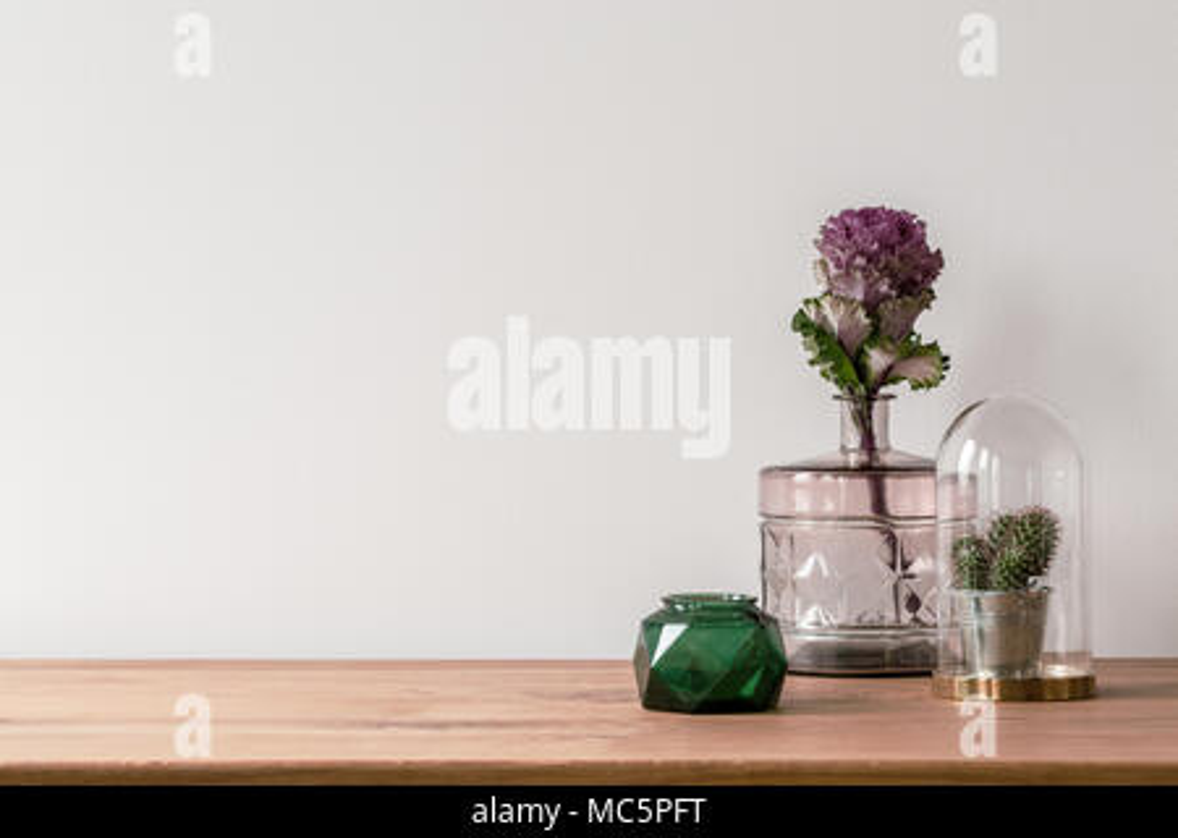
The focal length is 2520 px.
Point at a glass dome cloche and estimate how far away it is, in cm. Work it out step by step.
Position in the image: (1011, 556)
Endpoints: (1006, 396), (1017, 700)
Span in pixels = √((1017 − 1006)² + (700 − 396)²) = 304 px
True span ≈ 21.4 cm
Depth = focal length × true span / span in pixels = 2520 × 21.4 / 304 = 177.4 cm
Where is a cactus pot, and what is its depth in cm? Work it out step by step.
Position in the image: (1001, 632)
Endpoints: (980, 593), (1027, 676)
Span in pixels = √((1027 − 980)² + (676 − 593)²) = 95 px
True span ≈ 6.6 cm
Depth = focal length × true span / span in pixels = 2520 × 6.6 / 95 = 175.1 cm
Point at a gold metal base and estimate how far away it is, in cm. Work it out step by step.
Position in the image: (1014, 687)
Endpoints: (933, 687), (1095, 690)
Span in pixels = √((1095 − 933)² + (690 − 687)²) = 162 px
True span ≈ 11.1 cm
Depth = focal length × true span / span in pixels = 2520 × 11.1 / 162 = 172.7 cm
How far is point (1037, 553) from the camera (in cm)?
175.9
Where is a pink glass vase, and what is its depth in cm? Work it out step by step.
Position in the image: (854, 553)
Endpoints: (849, 399), (857, 674)
Span in pixels = √((857 − 849)² + (674 − 399)²) = 275 px
True span ≈ 20.2 cm
Depth = focal length × true span / span in pixels = 2520 × 20.2 / 275 = 185.1 cm
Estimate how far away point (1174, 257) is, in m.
1.97
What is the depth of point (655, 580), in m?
1.98
